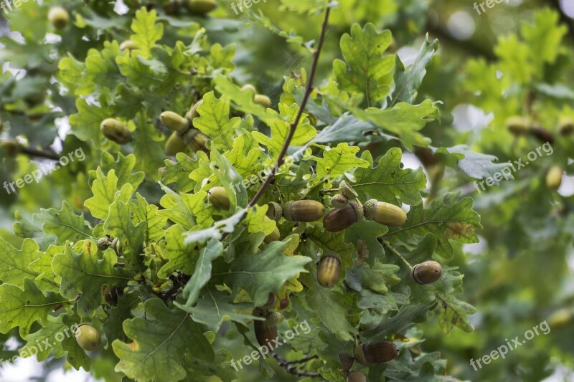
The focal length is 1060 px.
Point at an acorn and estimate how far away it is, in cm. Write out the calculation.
Location: (376, 352)
Edges: (354, 355), (397, 350)
Size in the image = sqrt((397 - 354)^2 + (355 - 350)^2) = 43 px
Real size: about 2.7 cm
Depth = focal length * real size / size in the image = 1060 * 2.7 / 43 = 66.6 cm
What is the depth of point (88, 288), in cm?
61.5
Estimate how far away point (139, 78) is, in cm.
76.4
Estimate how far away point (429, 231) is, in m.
0.679
